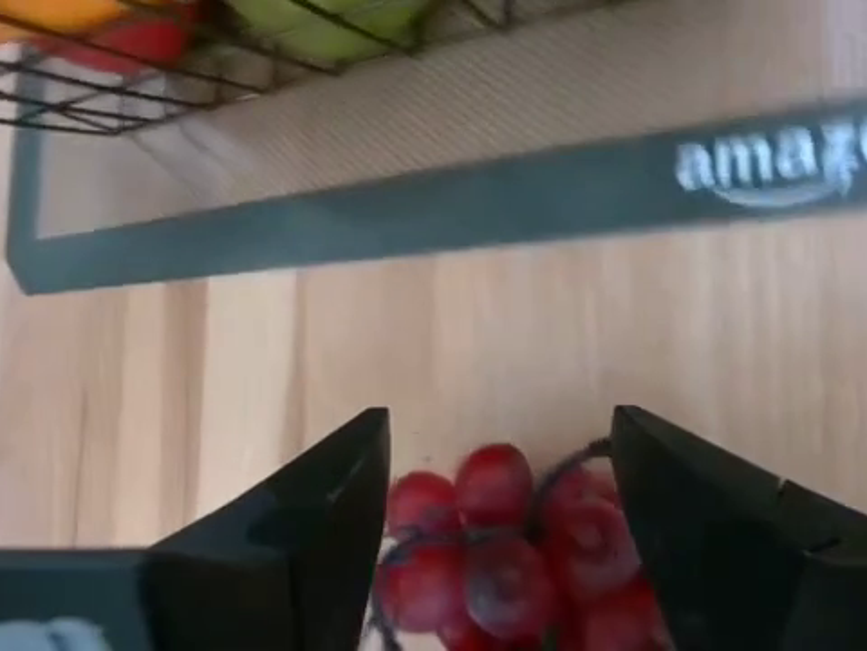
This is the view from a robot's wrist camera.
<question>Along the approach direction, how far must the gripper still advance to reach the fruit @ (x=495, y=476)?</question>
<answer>0.011 m</answer>
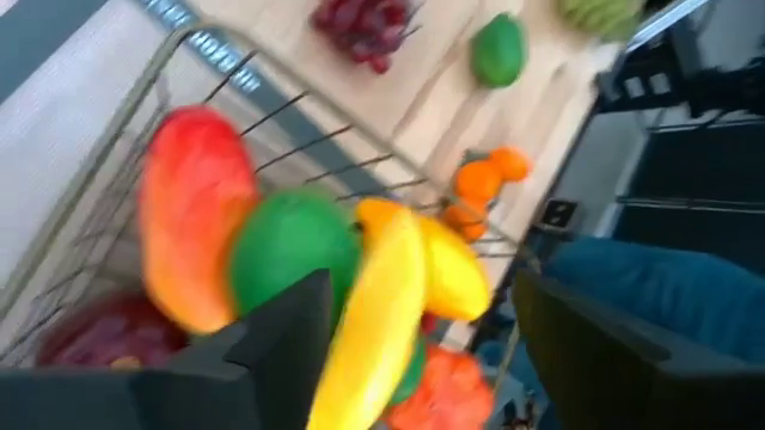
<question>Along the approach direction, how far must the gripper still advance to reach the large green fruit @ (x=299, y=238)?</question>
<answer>0.060 m</answer>
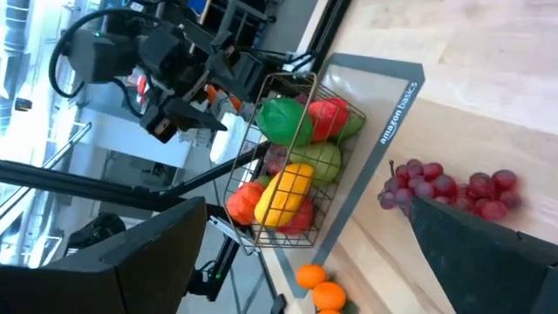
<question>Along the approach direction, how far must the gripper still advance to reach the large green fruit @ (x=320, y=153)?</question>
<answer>0.304 m</answer>
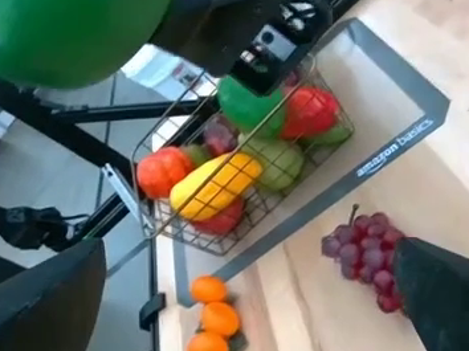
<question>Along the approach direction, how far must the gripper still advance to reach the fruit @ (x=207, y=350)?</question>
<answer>0.265 m</answer>
